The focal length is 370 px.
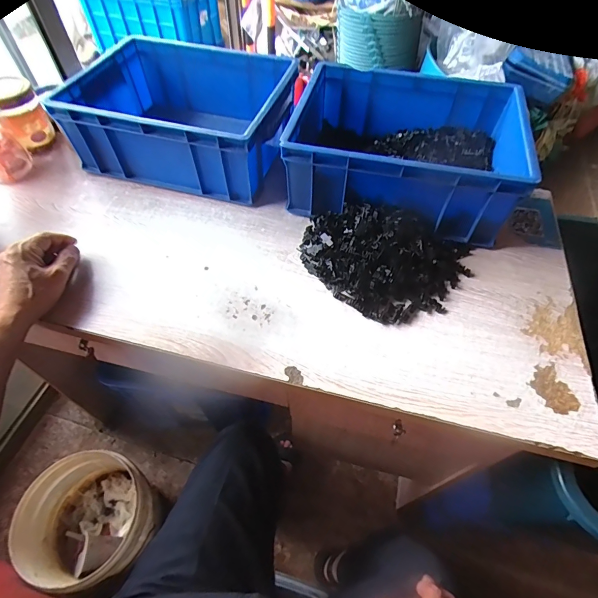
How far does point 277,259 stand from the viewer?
0.551 metres

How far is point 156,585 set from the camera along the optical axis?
1.500ft

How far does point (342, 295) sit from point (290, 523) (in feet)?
2.690

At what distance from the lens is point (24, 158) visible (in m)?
0.663

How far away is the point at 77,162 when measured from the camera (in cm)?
65.8

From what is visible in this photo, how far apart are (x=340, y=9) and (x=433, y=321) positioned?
4.675ft

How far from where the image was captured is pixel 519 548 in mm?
957

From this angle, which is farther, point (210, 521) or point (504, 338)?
point (210, 521)

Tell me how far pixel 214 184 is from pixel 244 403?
69.4 cm

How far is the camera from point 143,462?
44.07 inches

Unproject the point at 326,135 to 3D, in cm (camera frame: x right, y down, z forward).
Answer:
(5.3, -32.0, 72.3)

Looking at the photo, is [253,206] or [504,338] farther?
[253,206]

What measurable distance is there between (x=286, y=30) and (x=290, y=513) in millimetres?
1866

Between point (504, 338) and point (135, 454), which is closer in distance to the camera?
point (504, 338)

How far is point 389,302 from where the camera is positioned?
19.55 inches

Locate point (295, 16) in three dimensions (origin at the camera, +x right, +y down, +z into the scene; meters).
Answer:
(-0.016, -1.208, 1.578)

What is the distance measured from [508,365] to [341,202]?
31.6 cm

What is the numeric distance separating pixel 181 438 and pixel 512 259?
3.264 ft

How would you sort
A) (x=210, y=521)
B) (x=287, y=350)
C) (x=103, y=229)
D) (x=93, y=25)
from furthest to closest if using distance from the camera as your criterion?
(x=93, y=25) → (x=103, y=229) → (x=210, y=521) → (x=287, y=350)

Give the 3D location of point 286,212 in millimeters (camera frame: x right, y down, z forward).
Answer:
(-21, -143, 609)

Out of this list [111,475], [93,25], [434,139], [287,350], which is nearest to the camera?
[287,350]

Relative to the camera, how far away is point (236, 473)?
22.90 inches

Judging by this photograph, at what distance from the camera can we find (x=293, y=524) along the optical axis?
1.027 m
